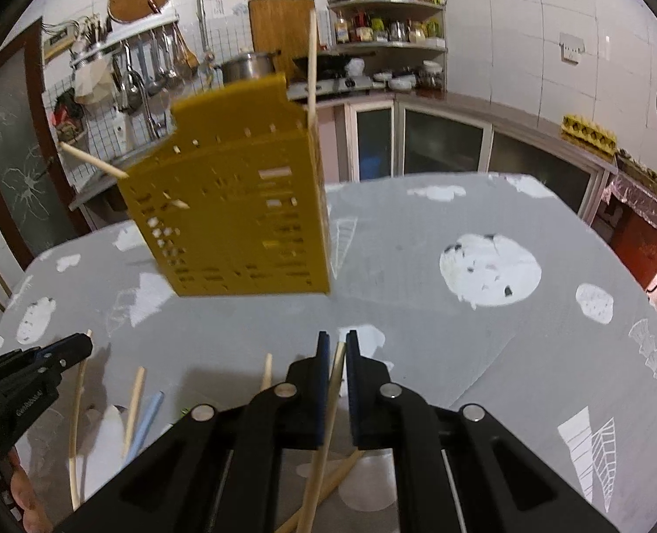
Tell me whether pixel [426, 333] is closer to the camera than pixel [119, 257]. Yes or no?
Yes.
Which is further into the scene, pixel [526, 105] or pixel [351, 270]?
Pixel [526, 105].
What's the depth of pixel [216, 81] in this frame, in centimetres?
About 111 cm.
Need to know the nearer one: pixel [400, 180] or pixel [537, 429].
Pixel [537, 429].
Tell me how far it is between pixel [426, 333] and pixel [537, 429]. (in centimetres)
About 11 cm.
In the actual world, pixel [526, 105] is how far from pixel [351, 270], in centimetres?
About 163 cm.
